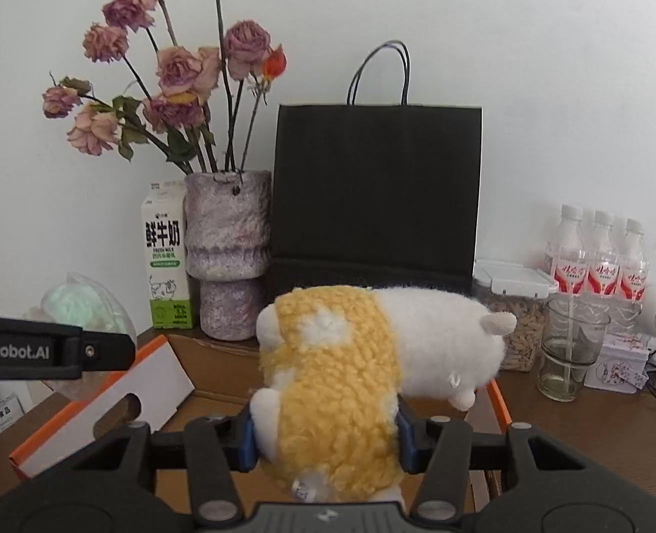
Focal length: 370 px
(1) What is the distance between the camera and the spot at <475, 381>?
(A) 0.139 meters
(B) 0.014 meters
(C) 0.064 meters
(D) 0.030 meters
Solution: (A) 0.139 meters
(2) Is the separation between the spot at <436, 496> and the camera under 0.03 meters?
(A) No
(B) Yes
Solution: (A) No
